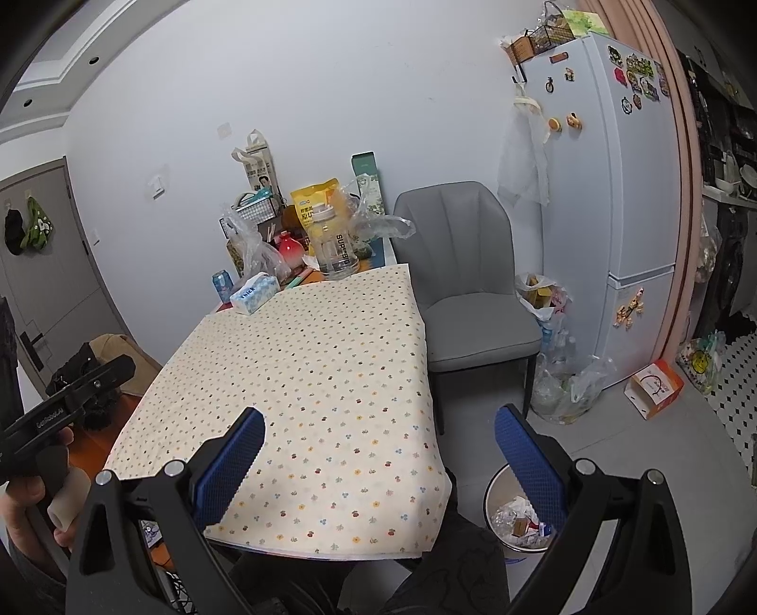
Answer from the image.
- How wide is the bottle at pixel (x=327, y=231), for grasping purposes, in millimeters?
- I'd estimate 111 millimeters.
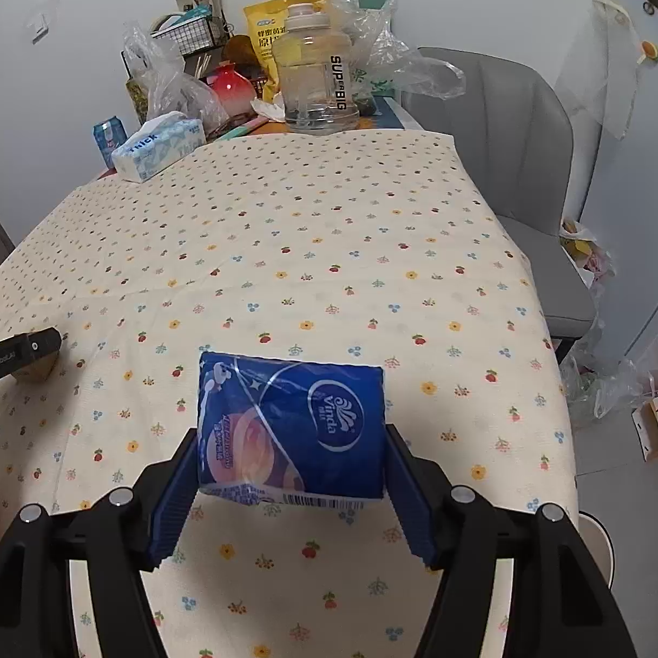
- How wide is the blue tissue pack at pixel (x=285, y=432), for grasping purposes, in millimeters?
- I'd estimate 68 millimeters.
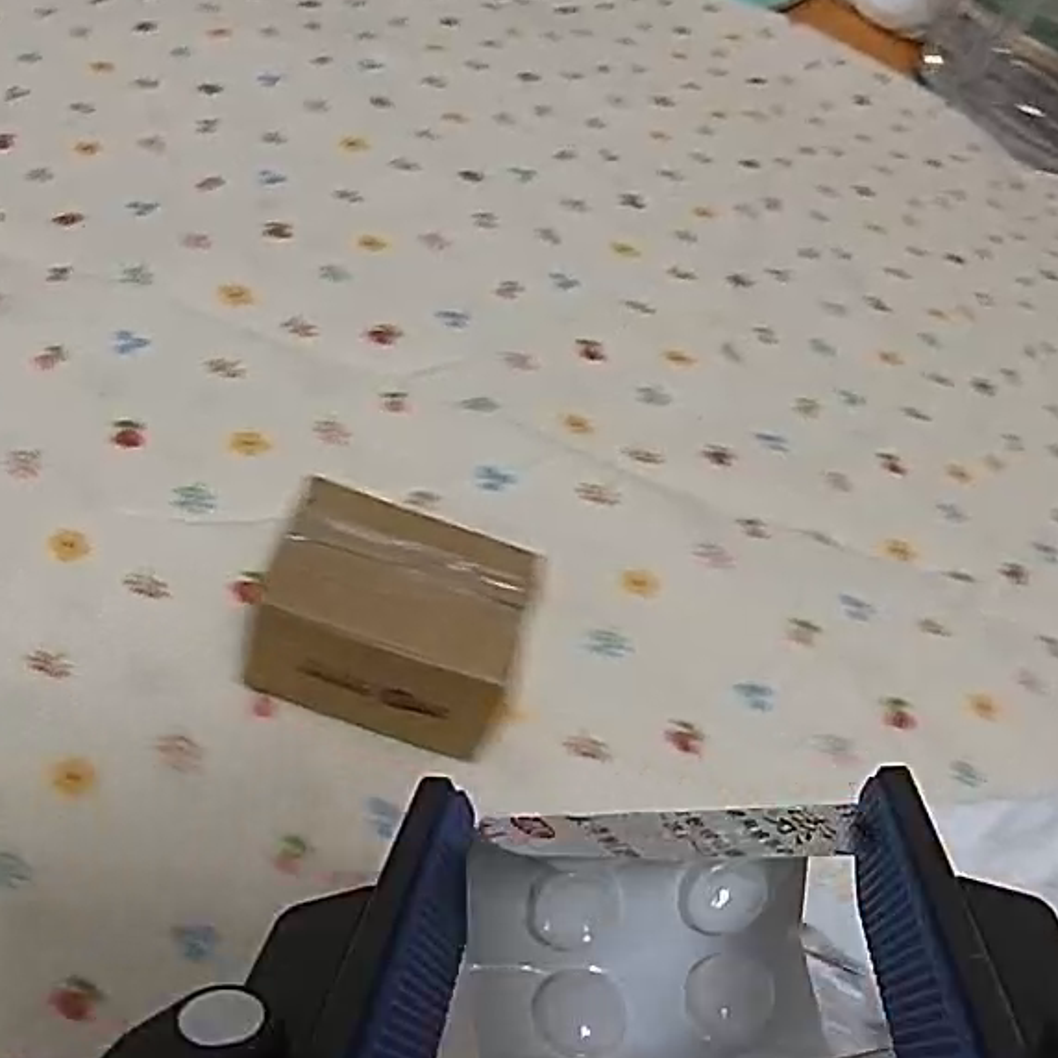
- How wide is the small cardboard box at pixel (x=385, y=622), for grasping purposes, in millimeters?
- I'd estimate 44 millimeters.
